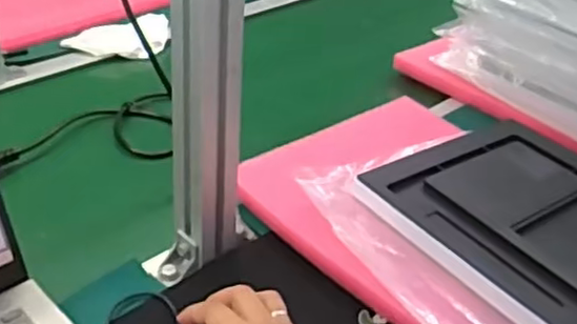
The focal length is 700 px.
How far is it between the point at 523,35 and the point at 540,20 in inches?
1.17

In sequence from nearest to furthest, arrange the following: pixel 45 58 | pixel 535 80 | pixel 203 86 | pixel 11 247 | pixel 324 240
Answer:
pixel 203 86 < pixel 11 247 < pixel 324 240 < pixel 535 80 < pixel 45 58

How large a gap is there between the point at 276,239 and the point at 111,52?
486mm

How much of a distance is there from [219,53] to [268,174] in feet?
0.660

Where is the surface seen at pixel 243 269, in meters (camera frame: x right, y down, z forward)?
(-0.041, 0.097, 0.641)

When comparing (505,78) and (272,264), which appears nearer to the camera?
(272,264)

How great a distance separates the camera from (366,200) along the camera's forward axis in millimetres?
688

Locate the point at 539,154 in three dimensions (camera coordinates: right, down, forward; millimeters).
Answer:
(271, -9, 745)

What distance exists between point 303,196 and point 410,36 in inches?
16.82

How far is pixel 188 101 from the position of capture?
1.810 ft

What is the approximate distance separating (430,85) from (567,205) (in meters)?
0.337

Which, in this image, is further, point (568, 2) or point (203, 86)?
point (568, 2)

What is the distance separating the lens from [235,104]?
22.23 inches

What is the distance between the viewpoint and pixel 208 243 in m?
0.625

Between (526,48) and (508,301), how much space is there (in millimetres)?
404

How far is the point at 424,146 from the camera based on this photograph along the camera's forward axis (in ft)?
2.509

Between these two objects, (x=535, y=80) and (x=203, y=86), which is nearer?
(x=203, y=86)

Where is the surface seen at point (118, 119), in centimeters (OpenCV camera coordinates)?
(-20.8, -5.3, 86.2)

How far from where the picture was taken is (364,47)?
1050mm

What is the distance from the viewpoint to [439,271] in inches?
24.09

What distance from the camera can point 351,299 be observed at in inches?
24.36

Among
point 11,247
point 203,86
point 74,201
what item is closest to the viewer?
point 203,86

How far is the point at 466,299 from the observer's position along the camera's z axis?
585mm
